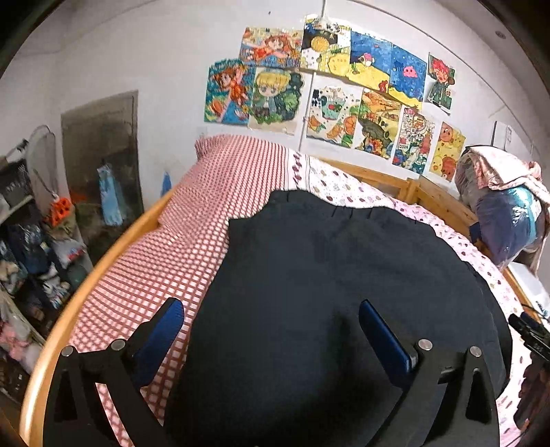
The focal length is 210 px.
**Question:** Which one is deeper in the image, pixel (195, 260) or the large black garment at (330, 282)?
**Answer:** Pixel (195, 260) lies farther out.

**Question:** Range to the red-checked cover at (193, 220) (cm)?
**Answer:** About 32.4 centimetres from the camera.

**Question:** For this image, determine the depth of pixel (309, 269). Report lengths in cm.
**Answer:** Roughly 14.7 centimetres.

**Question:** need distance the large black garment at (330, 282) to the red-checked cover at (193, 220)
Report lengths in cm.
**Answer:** approx 25.4 centimetres

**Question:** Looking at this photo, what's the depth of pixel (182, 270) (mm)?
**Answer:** I'd estimate 236 millimetres.

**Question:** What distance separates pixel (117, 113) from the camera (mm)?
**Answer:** That's 911 millimetres.

